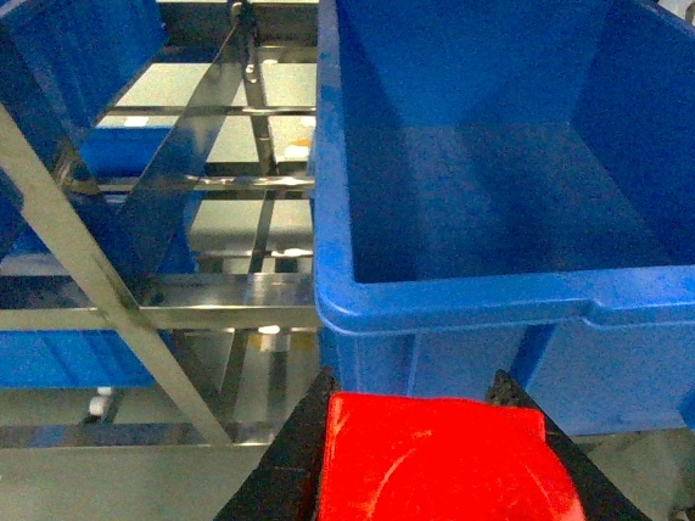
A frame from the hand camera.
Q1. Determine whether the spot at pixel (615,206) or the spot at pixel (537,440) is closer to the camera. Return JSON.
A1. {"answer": "spot at pixel (537,440)"}

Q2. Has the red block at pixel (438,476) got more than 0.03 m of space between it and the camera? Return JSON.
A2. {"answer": true}

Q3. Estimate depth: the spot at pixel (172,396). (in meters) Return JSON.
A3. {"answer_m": 0.612}

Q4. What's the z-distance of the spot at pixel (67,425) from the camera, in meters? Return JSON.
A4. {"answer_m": 0.794}

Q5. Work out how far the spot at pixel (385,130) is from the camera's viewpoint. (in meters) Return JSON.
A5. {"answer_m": 0.648}

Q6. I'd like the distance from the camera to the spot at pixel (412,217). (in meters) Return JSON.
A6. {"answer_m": 0.521}

